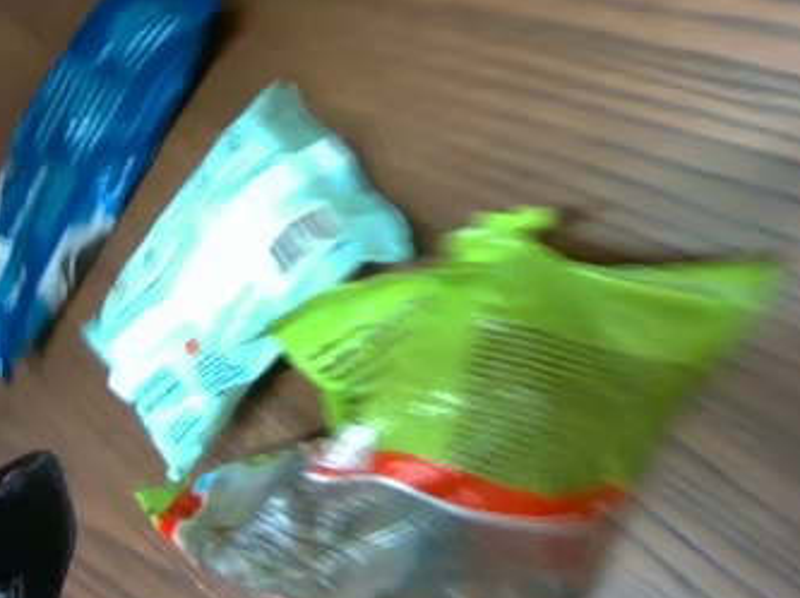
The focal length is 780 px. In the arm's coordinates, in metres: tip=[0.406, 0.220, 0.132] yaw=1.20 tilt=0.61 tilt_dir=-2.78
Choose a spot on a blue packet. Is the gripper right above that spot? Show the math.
Blue packet: pixel (118, 85)
Spot straight below the gripper: (633, 358)
Offset right in the picture ~ -0.189 m
Offset up in the picture ~ 0.083 m
Picture right, in the arm's axes = (cos(yaw), sin(yaw)) = (cos(1.20), sin(1.20)) = (0.362, 0.932)
Picture up, in the arm's axes = (-sin(yaw), cos(yaw)) = (-0.932, 0.362)
Move = offset right * picture right + offset up * picture up = -0.189 * (0.362, 0.932) + 0.083 * (-0.932, 0.362) = (-0.146, -0.146) m
Goal = tip + move = (0.406, 0.220) + (-0.146, -0.146) = (0.260, 0.074) m
Distance to move = sqrt((-0.146)**2 + (-0.146)**2) = 0.206 m
Lined up (within 0.02 m)? 0.206 >= 0.02, so no
